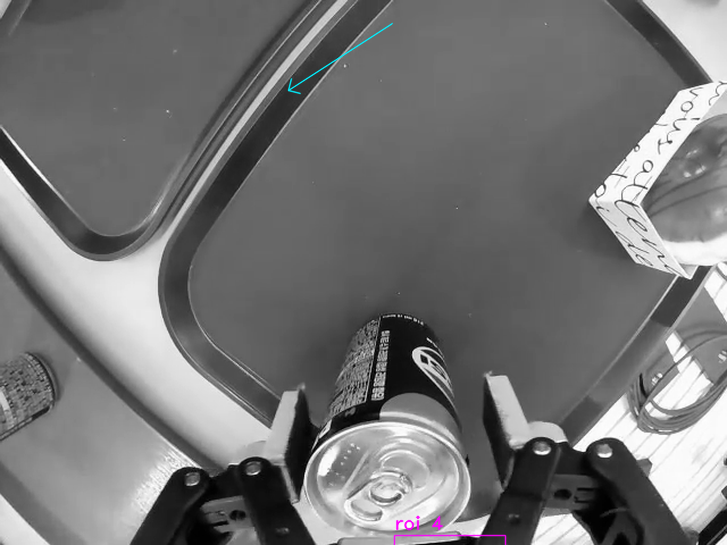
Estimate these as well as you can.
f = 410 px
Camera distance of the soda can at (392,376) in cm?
It's about 13.9cm away.
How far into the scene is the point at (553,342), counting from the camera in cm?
Maybe 21.9cm.
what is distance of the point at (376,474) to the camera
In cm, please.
It's roughly 11.1cm from the lens.
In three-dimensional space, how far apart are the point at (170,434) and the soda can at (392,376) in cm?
Around 19.6cm.
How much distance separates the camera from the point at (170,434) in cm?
It's about 25.0cm away.
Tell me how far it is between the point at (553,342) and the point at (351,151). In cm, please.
Approximately 15.6cm.
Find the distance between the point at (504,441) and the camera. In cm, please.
About 10.4cm.
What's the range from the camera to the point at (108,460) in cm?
Depth: 26.2cm.
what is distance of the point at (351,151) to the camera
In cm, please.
It's about 20.7cm away.
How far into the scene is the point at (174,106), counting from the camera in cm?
The camera is 20.8cm from the point at (174,106).
